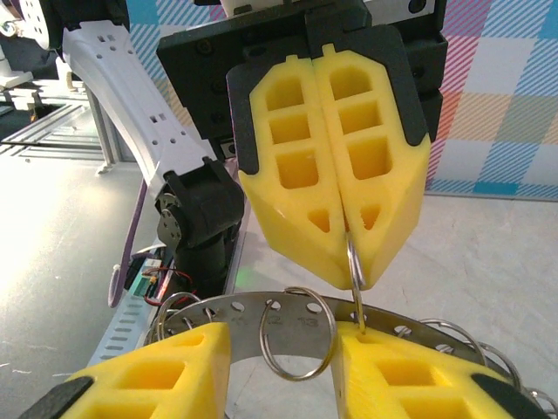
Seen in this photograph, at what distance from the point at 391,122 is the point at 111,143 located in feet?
2.234

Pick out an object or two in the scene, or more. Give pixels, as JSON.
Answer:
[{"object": "ring", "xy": [354, 278]}]

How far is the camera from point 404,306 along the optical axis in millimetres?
407

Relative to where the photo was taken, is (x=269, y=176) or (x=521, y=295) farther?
(x=521, y=295)

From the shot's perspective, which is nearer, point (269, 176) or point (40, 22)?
point (269, 176)

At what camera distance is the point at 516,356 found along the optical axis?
35.6cm

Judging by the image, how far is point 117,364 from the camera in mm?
69

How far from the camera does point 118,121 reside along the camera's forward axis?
36.9 cm

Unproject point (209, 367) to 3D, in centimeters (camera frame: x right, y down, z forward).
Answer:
(-1.3, 3.2, 6.9)

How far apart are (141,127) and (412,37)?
0.292 m

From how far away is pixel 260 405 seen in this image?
0.311 m

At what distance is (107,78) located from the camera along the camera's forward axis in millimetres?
350

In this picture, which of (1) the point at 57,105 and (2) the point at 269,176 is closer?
(2) the point at 269,176

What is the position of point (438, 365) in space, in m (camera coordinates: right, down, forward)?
(0.032, 0.030, 0.066)

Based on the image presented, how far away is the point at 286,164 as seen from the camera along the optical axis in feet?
0.298

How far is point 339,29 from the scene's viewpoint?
0.100 m

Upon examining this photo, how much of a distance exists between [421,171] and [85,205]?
59.6 centimetres

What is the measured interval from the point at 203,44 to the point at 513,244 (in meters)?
0.558
